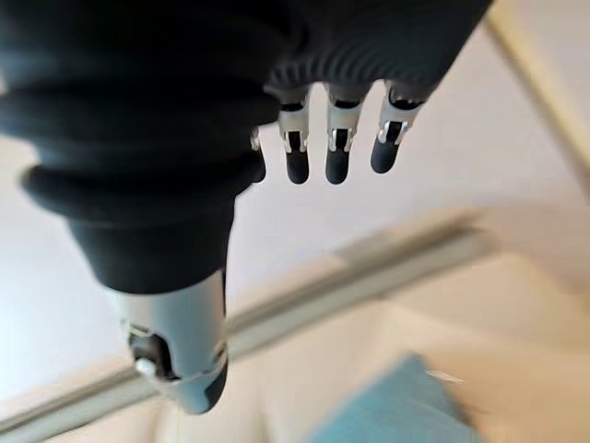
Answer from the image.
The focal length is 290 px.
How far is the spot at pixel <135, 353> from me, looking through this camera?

Estimated at 0.061 meters.

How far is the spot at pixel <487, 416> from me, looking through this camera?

Estimated at 0.253 meters.

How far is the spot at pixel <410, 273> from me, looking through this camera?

Estimated at 0.387 meters.

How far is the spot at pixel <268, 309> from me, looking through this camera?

Estimated at 0.433 meters.

